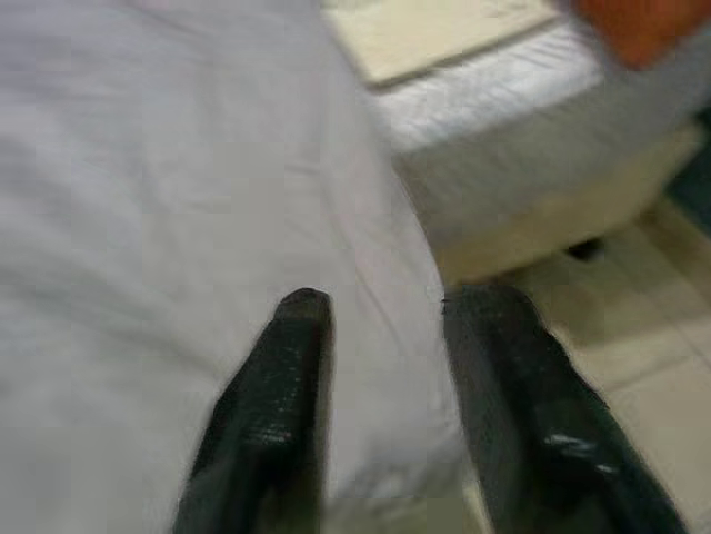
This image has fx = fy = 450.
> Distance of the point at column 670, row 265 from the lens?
82 cm.
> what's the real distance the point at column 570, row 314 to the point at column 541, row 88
They're about 50 cm apart.
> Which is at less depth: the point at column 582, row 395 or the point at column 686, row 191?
The point at column 582, row 395 is closer.
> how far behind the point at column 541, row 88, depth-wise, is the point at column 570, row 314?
The gap is 38 cm.
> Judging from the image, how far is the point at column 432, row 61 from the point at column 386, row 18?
Somewhere around 8 cm.
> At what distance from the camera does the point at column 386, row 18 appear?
45 cm, roughly.
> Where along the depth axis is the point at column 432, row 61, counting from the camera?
42 cm or so.
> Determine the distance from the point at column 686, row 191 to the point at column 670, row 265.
Around 14 cm, point to point.
